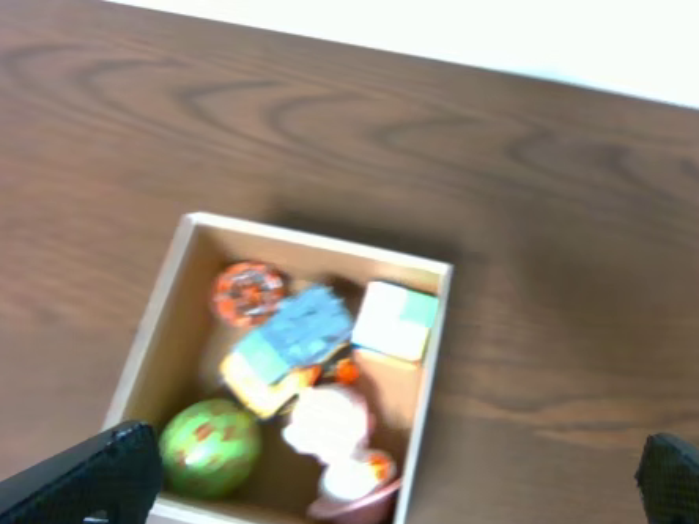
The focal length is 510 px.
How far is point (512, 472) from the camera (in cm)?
40.0
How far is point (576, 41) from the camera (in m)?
0.451
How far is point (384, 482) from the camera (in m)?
0.344
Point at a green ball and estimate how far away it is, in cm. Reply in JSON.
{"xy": [208, 442], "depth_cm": 34.6}
